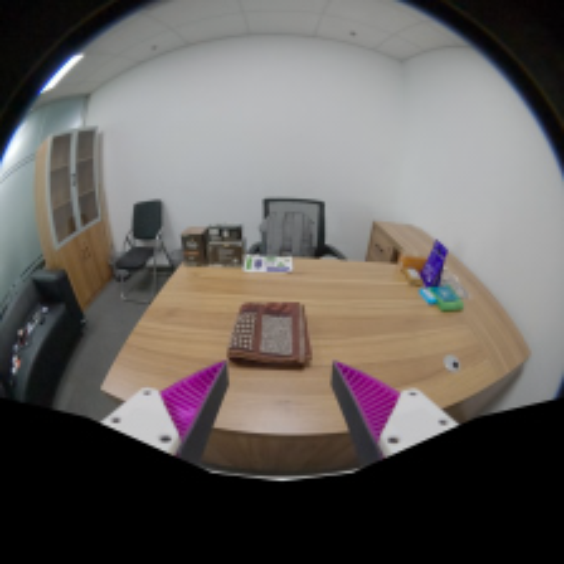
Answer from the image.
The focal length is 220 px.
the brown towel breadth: 17.5 centimeters
